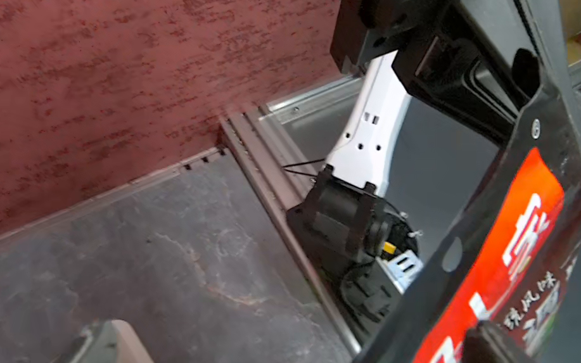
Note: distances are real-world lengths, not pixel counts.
Q1. Tell me the distance between pixel (170, 15) and pixel (156, 12).
A1. Roughly 0.018 meters.

Q2. What distance is there between pixel (509, 85) and pixel (424, 356)?
A2. About 0.099 meters.

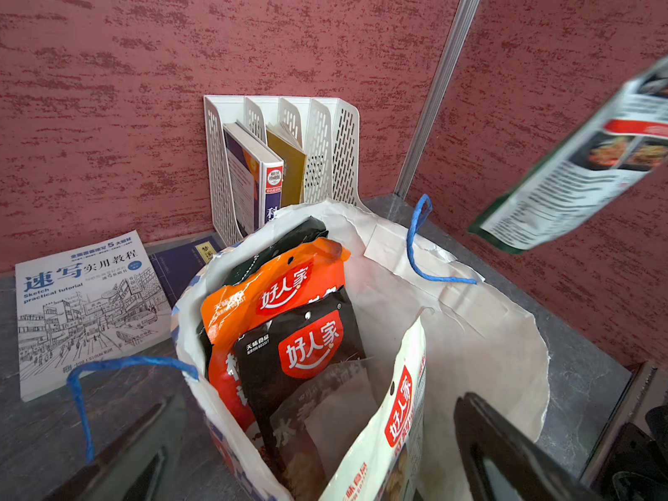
Q3. Tell me the distance between pixel (408, 432) and pixel (548, 132).
A3. Roughly 0.746 meters.

Q4. What distance is there between pixel (86, 265) and pixel (360, 302)?
A4. About 0.499 meters.

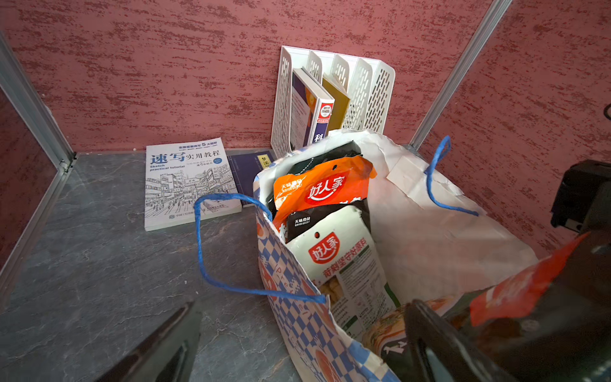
Q5. Tell me the distance between pixel (437, 98) and pixel (422, 297).
A5. Roughly 0.806 meters.

Q6. What distance is there between pixel (133, 326) and pixel (264, 324)?
A6. About 0.196 meters.

